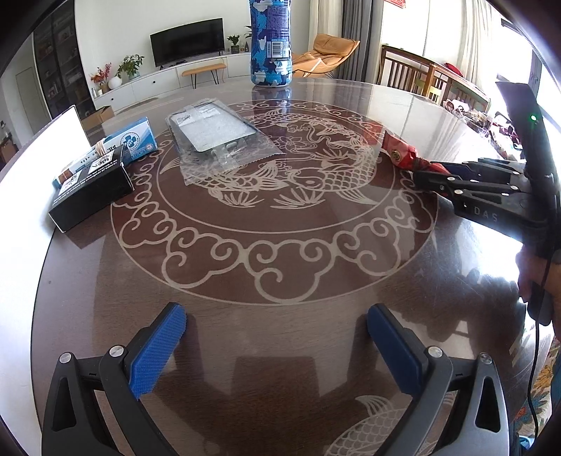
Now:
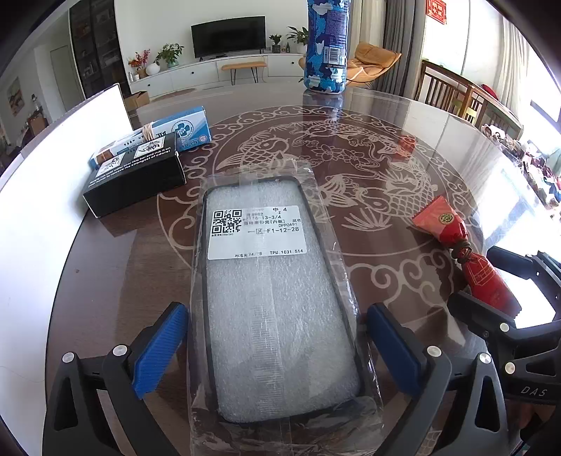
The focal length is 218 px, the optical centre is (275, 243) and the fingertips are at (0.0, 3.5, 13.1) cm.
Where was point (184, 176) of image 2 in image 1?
[131, 184]
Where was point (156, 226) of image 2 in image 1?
[110, 231]
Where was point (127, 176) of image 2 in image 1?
[83, 190]
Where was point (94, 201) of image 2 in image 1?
[59, 217]
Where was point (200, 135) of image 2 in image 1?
[146, 144]
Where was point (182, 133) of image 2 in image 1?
[130, 144]
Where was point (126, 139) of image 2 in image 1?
[82, 157]
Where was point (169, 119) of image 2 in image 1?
[118, 132]
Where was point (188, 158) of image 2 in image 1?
[137, 167]
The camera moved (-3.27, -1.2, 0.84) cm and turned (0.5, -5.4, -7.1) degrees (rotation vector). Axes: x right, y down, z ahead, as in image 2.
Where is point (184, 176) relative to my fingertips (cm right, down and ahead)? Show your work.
In image 1: (131, 184)
Lens distortion: too large to triangulate
Depth by eye: about 17.3 cm
Right of the camera: about -8.0 cm
Down from the camera: about -5.9 cm
Offset = (right, down, depth) - fingertips = (-8.0, -5.9, 17.3) - (0.0, 3.5, 13.1) = (-8.0, -9.4, 4.2) cm
Between the fingers? no
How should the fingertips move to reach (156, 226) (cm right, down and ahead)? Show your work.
In image 1: (110, 231)
Lens distortion: too large to triangulate
Depth by eye: about 15.3 cm
Right of the camera: about -9.3 cm
Down from the camera: about -1.4 cm
Offset = (right, down, depth) - fingertips = (-9.3, -1.4, 15.3) - (0.0, 3.5, 13.1) = (-9.3, -4.9, 2.2) cm
Between the fingers? no
